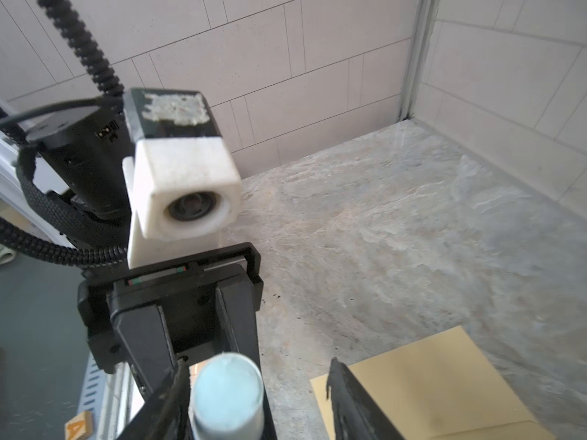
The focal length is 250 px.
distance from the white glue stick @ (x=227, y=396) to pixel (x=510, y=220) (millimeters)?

573 mm.

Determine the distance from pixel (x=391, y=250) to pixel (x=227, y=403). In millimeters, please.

441 mm.

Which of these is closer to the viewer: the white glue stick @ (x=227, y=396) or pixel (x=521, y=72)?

The white glue stick @ (x=227, y=396).

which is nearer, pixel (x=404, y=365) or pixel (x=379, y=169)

Pixel (x=404, y=365).

